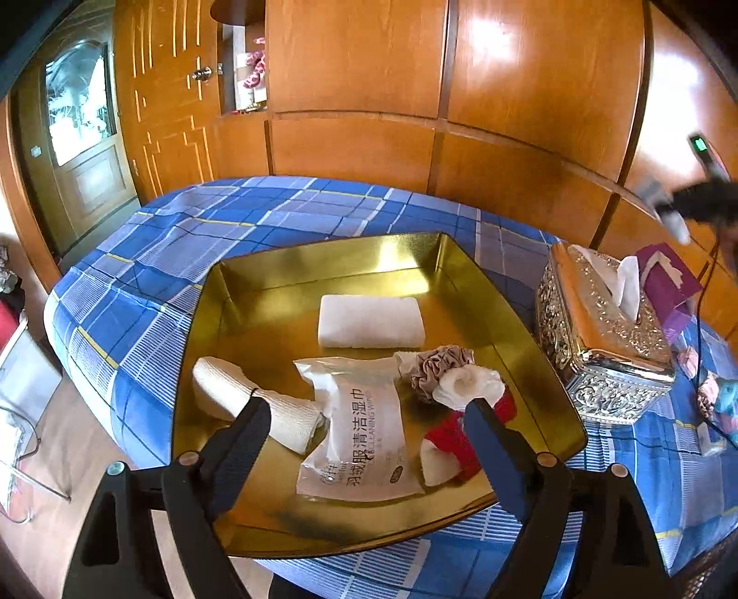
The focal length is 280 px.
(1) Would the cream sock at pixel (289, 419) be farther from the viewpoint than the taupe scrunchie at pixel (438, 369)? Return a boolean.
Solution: false
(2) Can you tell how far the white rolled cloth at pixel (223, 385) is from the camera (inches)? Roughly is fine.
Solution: About 7 in.
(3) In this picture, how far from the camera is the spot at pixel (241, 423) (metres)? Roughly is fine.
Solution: Approximately 0.08 m.
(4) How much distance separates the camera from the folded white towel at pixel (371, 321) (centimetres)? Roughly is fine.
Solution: I'd say 26 cm.
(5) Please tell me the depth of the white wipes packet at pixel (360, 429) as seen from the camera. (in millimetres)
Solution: 166 mm, roughly.
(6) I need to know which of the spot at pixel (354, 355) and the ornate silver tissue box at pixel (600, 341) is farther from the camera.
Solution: That would be the spot at pixel (354, 355).
